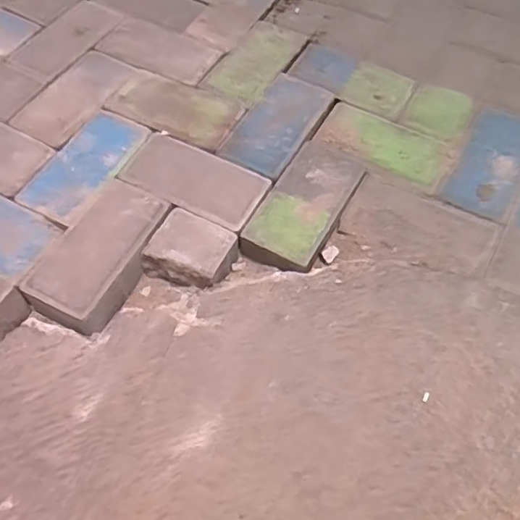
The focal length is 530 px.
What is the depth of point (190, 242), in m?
0.702
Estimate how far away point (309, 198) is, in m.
0.741
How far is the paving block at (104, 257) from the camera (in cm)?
71.8
